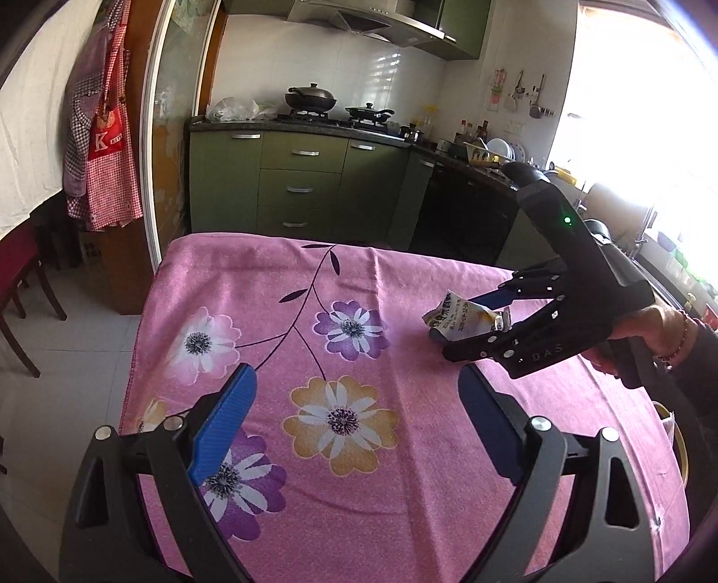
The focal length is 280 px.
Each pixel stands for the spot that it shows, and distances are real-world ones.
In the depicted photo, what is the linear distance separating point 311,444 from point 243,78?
2009 mm

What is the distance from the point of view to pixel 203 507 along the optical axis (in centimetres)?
4.1

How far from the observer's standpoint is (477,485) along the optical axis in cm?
13.3

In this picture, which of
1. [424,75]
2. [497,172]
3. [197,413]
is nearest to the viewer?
[197,413]

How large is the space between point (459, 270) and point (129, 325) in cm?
131.6

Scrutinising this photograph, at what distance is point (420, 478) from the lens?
0.136 m

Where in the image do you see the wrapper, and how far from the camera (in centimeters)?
(453, 321), 22.1 centimeters

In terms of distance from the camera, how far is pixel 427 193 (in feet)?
4.533

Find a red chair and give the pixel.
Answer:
[18,269]

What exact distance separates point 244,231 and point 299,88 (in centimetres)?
92.4

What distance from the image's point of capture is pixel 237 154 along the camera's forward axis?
120.1 cm

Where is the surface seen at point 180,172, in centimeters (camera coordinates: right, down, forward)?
(-88.0, -60.6, 107.7)

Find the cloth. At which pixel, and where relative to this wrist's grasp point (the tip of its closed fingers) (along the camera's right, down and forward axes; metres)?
(382, 278), offset (0.026, -0.050, 0.146)

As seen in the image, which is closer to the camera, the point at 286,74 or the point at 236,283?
the point at 236,283

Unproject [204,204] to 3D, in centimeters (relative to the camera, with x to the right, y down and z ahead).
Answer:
(-83.6, -49.5, 129.9)

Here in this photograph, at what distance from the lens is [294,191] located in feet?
4.713

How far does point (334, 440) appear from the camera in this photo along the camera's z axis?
0.490ft

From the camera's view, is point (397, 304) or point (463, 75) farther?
point (463, 75)

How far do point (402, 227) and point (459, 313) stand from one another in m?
1.487

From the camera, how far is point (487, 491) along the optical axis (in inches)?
5.07
